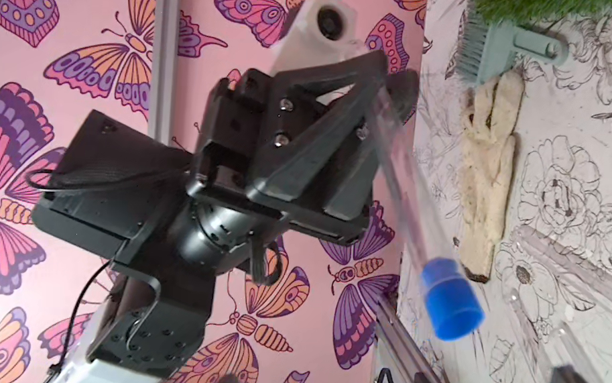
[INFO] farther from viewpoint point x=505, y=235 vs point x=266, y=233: point x=505, y=235
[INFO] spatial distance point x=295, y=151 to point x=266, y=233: 71 millimetres
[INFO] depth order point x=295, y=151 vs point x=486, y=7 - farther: point x=486, y=7
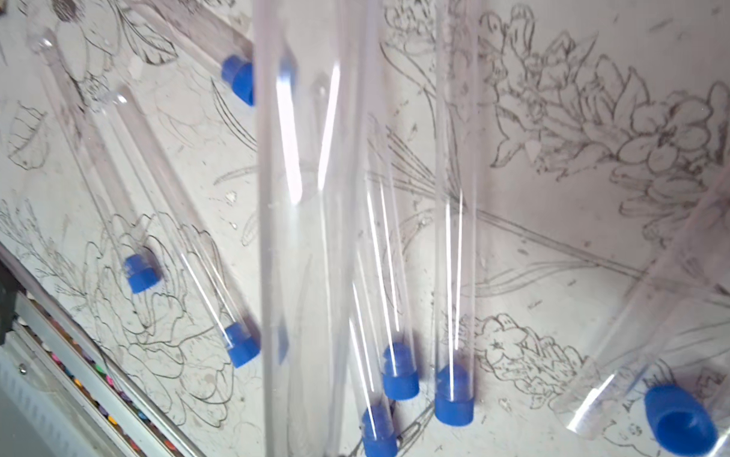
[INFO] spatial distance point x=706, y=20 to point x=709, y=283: 74 millimetres
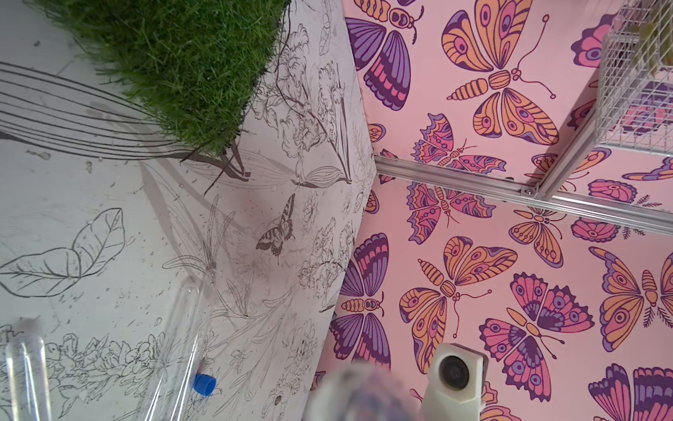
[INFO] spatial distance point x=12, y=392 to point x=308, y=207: 334 millimetres
